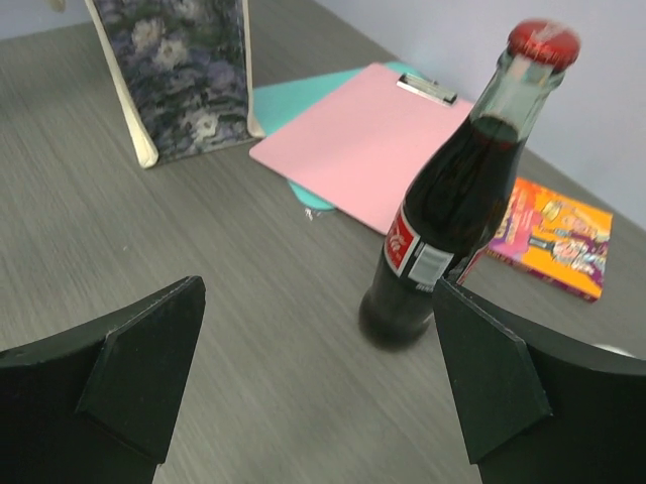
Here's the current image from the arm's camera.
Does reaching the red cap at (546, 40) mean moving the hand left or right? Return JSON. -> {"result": "right"}
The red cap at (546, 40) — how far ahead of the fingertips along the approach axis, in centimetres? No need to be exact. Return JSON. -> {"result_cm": 8}
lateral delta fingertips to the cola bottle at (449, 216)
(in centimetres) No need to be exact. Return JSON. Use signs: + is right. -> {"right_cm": 7}
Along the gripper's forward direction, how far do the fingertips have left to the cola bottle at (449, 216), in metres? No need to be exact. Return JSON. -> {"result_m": 0.07}
